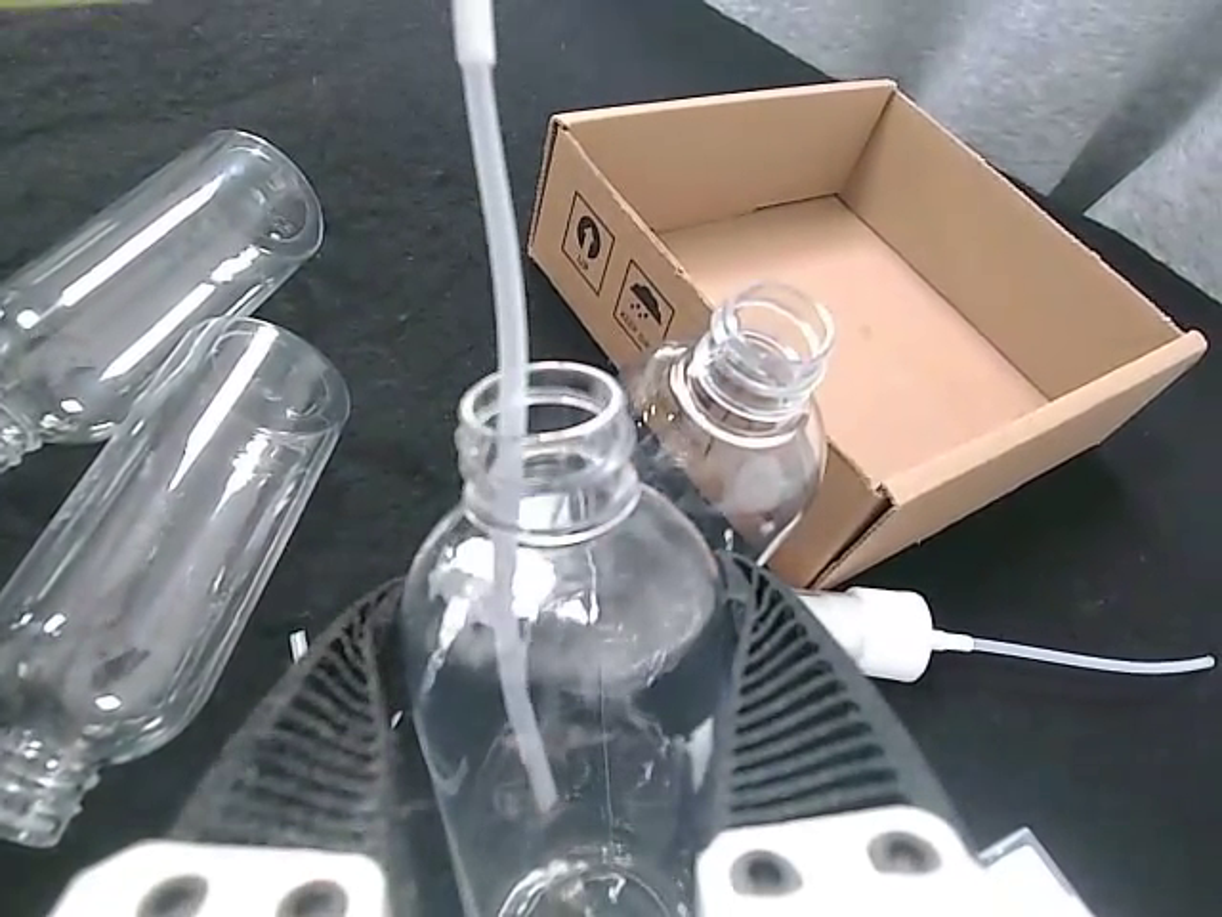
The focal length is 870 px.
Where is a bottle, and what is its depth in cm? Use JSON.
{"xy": [621, 625], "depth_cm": 10.6}
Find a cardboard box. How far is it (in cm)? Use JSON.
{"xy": [995, 352], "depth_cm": 31.8}
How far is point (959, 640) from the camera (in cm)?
23.0
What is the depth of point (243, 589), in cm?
18.5
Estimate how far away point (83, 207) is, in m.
0.258
